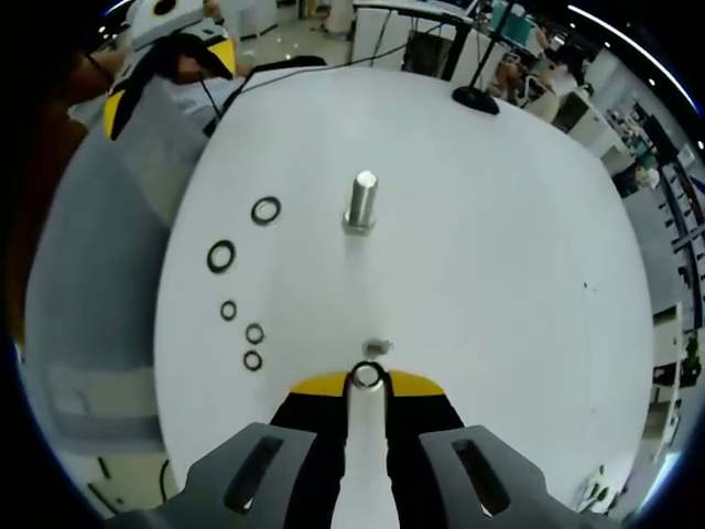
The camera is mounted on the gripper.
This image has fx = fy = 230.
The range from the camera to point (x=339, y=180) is 24.4 centimetres.
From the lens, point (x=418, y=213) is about 23.9 centimetres away.
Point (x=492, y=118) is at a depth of 33.7 centimetres.
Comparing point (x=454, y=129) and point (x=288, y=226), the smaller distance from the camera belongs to point (x=288, y=226).
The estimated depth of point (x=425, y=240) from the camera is 22.9 centimetres.
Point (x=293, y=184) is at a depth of 23.8 centimetres.
